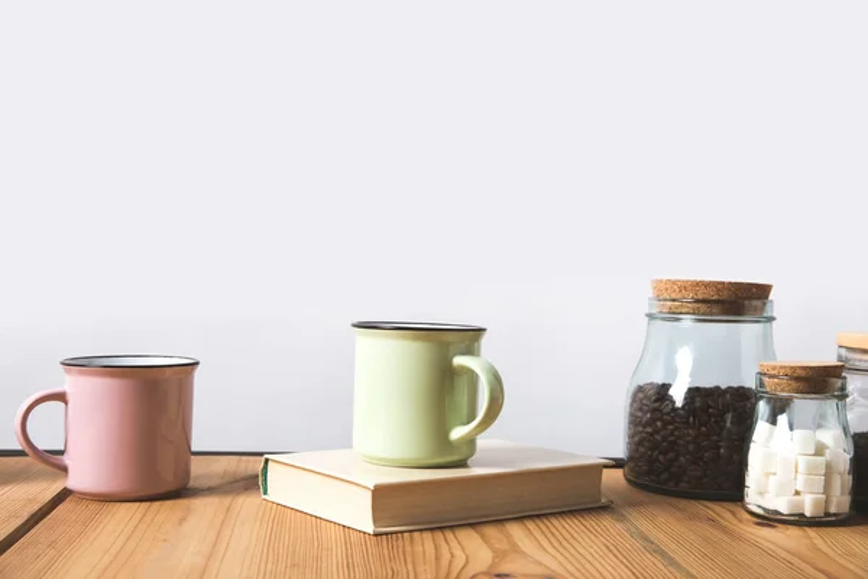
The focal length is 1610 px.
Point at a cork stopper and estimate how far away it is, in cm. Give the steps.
Position in the image: (711, 297)
Opposite edges: (651, 293), (767, 298)
Size in the image = √((767 − 651)² + (298 − 293)²) = 116 px
Actual size ≈ 7.4 cm
Depth = focal length × actual size ÷ size in the image = 1610 × 7.4 ÷ 116 = 102.7 cm
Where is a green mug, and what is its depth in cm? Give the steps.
Position in the image: (421, 392)
Opposite edges: (411, 466), (430, 323)
Size in the image = √((430 − 411)² + (466 − 323)²) = 144 px
Actual size ≈ 8.5 cm
Depth = focal length × actual size ÷ size in the image = 1610 × 8.5 ÷ 144 = 95.0 cm
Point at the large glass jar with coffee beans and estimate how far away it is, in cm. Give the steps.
Position in the image: (696, 387)
Opposite edges: (673, 494), (719, 282)
Size in the image = √((719 − 673)² + (494 − 282)²) = 217 px
Actual size ≈ 13.8 cm
Depth = focal length × actual size ÷ size in the image = 1610 × 13.8 ÷ 217 = 102.4 cm
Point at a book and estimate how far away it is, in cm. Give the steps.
Position in the image: (433, 488)
Opposite edges: (262, 491), (601, 485)
Size in the image = √((601 − 262)² + (491 − 485)²) = 339 px
Actual size ≈ 19.7 cm
Depth = focal length × actual size ÷ size in the image = 1610 × 19.7 ÷ 339 = 93.6 cm
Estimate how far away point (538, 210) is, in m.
1.26
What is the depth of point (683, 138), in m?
1.26
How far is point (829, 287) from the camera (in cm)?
128.2
